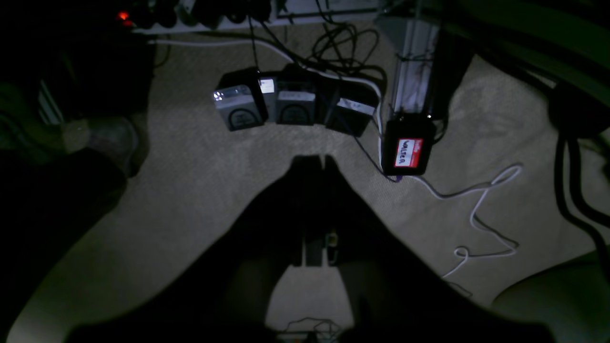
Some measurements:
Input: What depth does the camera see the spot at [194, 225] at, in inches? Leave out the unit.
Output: 13.4
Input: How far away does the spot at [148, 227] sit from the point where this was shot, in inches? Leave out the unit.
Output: 13.6
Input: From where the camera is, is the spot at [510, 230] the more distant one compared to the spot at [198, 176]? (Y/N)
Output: Y.
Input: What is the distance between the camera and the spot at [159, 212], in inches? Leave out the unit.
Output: 12.9
